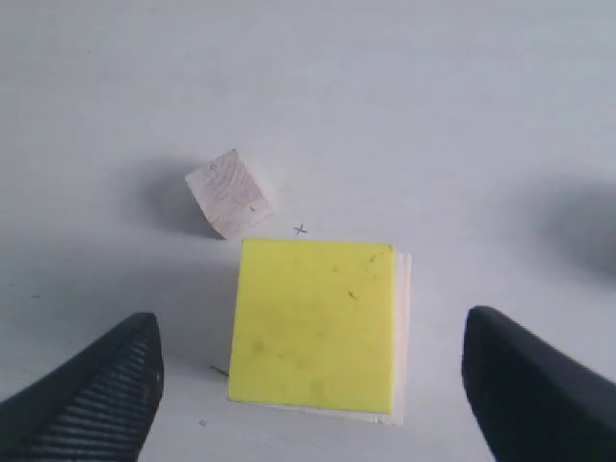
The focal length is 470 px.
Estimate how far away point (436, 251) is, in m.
0.319
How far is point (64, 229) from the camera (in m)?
0.351
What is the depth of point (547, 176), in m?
0.326
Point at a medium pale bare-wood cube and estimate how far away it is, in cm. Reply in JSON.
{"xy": [234, 204], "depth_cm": 30.0}
